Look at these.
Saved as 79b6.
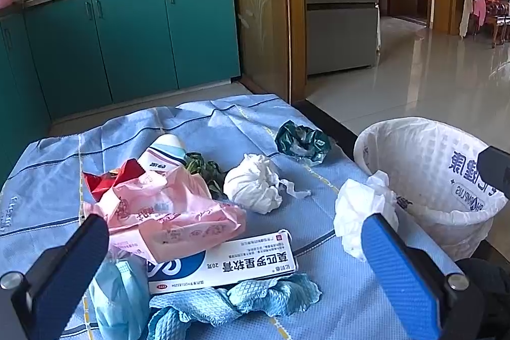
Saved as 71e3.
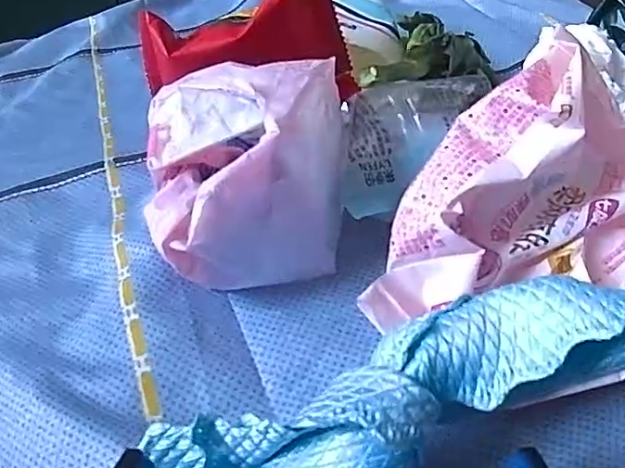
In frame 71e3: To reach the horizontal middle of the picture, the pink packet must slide left.
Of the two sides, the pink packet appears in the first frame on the left.
